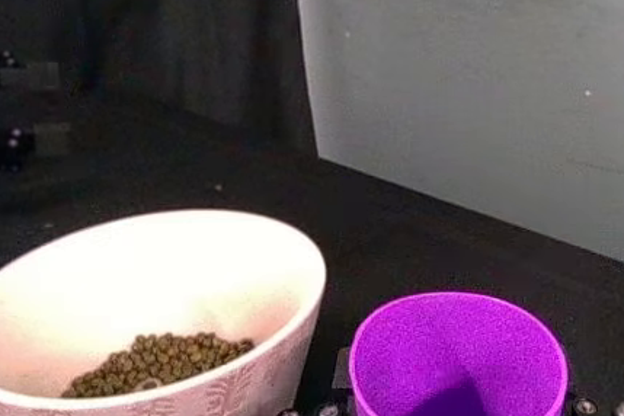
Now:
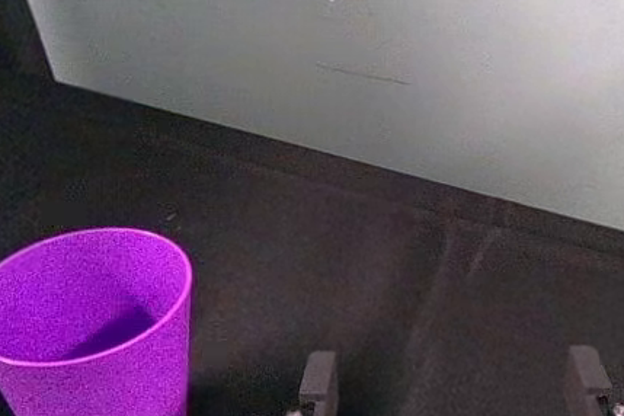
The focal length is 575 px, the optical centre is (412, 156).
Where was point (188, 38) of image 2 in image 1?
[438, 127]
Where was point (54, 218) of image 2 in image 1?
[342, 292]
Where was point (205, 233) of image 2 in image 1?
hidden
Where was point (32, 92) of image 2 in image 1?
[319, 170]
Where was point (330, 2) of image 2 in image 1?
[587, 95]
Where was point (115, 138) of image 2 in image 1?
[392, 219]
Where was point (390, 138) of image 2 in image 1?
out of view
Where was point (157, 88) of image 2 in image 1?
[404, 172]
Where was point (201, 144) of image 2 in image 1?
[473, 232]
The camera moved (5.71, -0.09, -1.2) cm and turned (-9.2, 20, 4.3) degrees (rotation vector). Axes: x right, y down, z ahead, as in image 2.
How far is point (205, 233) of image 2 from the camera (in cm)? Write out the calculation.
Match in image 1: hidden, so can't triangulate
Depth ≈ 35.8 cm
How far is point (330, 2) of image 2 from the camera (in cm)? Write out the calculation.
Match in image 1: (587, 95)
Lens distortion: small
With the camera's turn undone = (587, 95) rotated by (9.2, -20, -4.3) degrees = (375, -3)
Parallax in x = 375 - 330 = 45 px
Pixels from centre = 375 - 412 = -37 px
Depth = (focal length × move right - pixels from centre × move ahead) / parallax = (575 × 5.71 - (-37) × (-1.2)) / 45 = (3283.25 - 44.4) / 45 = 3238.85 / 45 = 72.0 cm
